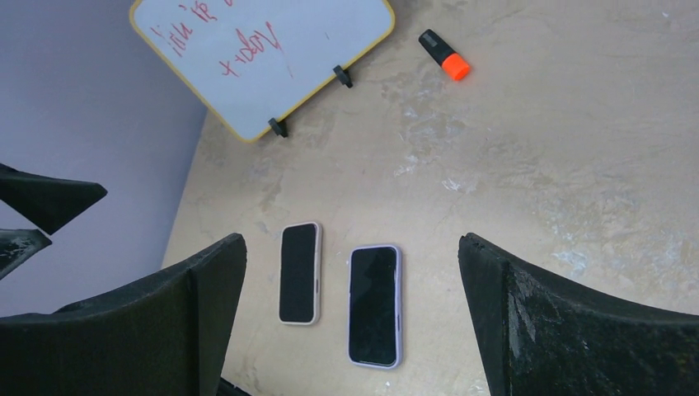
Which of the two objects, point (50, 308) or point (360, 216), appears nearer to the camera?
point (360, 216)

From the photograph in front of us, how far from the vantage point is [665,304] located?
31.9 centimetres

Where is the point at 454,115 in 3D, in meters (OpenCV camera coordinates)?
(0.133, -0.120, 0.482)

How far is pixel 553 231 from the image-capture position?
0.38 metres

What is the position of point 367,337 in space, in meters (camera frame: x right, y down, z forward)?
(0.014, 0.170, 0.456)

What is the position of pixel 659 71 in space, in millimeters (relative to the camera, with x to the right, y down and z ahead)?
(314, -137, 367)

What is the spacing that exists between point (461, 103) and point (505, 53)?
8.3 centimetres

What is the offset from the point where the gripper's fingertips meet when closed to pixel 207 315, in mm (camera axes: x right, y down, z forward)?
(-44, 19, -40)

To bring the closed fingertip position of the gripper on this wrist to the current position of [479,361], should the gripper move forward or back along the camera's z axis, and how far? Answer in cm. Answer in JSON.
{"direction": "forward", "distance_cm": 24.0}

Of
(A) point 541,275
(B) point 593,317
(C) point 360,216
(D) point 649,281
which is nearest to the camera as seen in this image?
(B) point 593,317

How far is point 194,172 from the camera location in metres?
0.79

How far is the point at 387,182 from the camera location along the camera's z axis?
0.51 meters

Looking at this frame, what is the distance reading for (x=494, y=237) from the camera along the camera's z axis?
414 mm

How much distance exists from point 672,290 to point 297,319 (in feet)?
1.43

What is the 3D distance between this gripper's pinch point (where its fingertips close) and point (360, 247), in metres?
0.35

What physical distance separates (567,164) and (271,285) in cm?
45.3

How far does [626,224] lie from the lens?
34.9cm

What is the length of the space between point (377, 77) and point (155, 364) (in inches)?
21.73

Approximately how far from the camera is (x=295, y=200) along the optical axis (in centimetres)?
60.3

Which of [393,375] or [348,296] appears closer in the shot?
[393,375]

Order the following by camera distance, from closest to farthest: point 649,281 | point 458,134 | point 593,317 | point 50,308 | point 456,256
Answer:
point 593,317, point 649,281, point 456,256, point 458,134, point 50,308

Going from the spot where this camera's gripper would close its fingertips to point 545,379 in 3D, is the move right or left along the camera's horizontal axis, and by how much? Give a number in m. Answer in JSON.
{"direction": "right", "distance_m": 0.046}

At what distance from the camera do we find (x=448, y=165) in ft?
1.54

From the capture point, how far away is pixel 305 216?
1.906 ft

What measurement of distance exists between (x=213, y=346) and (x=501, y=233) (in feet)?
1.20

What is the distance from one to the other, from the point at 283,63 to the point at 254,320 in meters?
0.42

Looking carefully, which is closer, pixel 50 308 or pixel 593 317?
pixel 593 317
